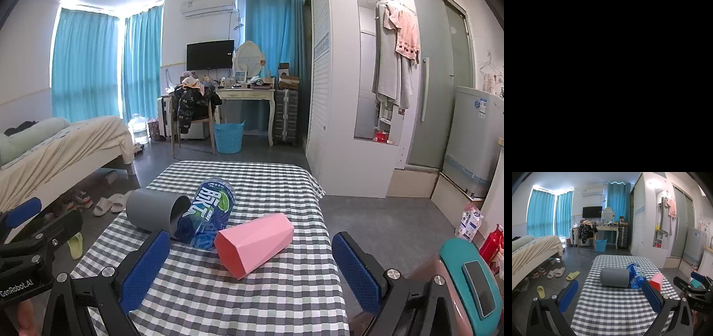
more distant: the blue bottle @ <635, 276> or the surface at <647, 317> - The blue bottle @ <635, 276>
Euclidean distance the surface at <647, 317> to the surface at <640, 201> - 1807 mm
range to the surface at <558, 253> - 1377 mm
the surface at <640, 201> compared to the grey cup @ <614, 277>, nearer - The grey cup @ <614, 277>
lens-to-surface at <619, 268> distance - 420 mm
